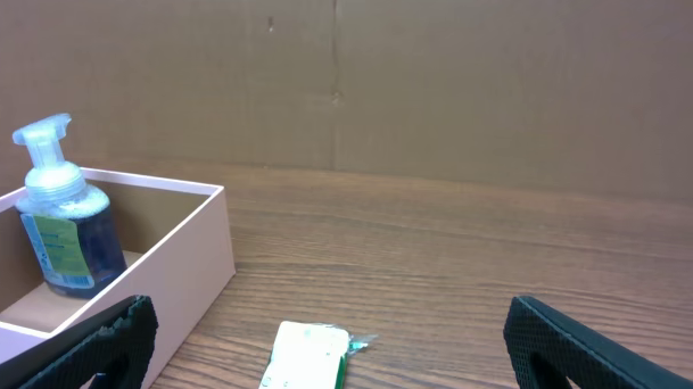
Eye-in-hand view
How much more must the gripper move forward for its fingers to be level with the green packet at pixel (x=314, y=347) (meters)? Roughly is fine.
0.13 m
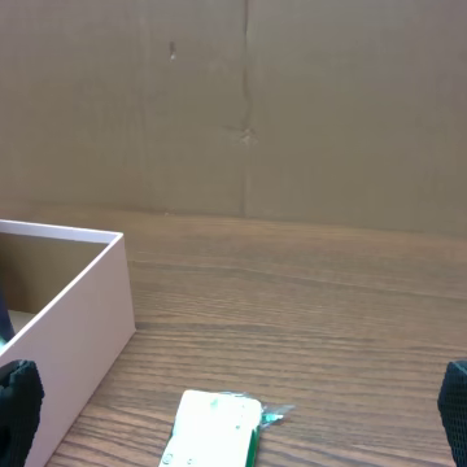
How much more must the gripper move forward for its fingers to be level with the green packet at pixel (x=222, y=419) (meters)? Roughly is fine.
0.13 m
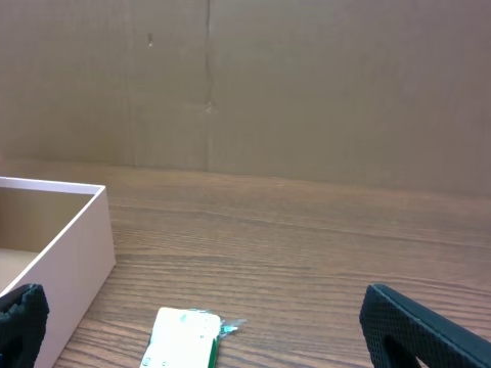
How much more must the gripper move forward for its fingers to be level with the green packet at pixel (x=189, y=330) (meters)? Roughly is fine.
0.13 m
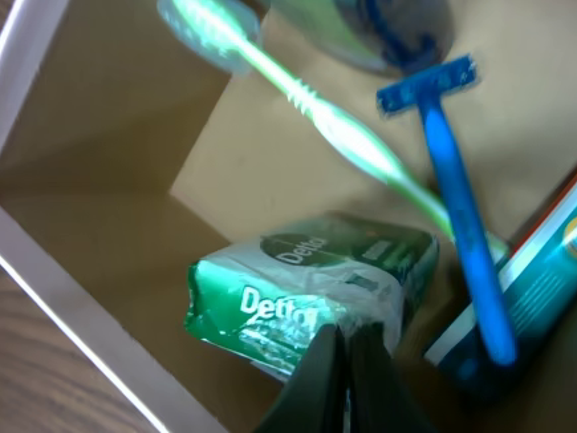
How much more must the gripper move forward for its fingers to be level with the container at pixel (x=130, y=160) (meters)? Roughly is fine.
0.11 m
